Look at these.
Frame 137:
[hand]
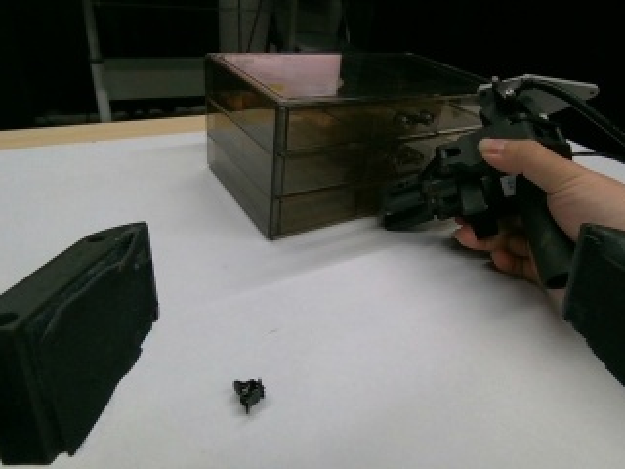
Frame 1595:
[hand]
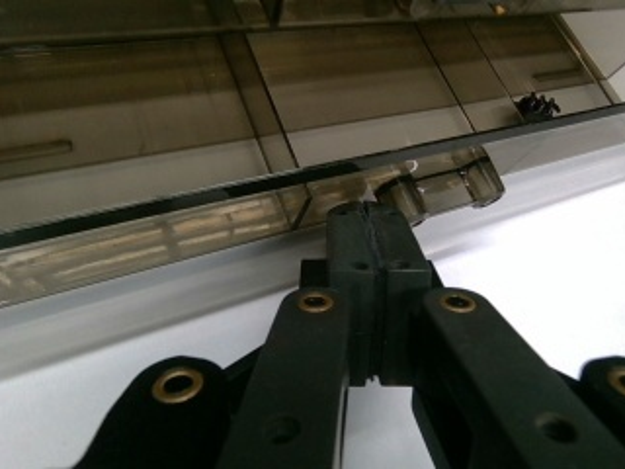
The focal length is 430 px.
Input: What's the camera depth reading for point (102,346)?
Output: It's about 9cm away.
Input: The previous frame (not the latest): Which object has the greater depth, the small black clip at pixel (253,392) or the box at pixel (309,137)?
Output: The more distant is the box.
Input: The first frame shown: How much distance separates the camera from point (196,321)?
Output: Close to 25cm.
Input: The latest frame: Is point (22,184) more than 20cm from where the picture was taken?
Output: No.
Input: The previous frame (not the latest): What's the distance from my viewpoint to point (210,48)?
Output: It's 194cm away.
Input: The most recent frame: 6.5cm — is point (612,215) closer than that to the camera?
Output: No.
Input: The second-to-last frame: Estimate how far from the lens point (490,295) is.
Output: 29cm.
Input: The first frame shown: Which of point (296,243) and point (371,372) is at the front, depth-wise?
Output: Pretty sure it's point (371,372).
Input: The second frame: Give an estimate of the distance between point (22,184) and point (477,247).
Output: approx 12cm
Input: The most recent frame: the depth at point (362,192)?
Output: It's about 9cm away.
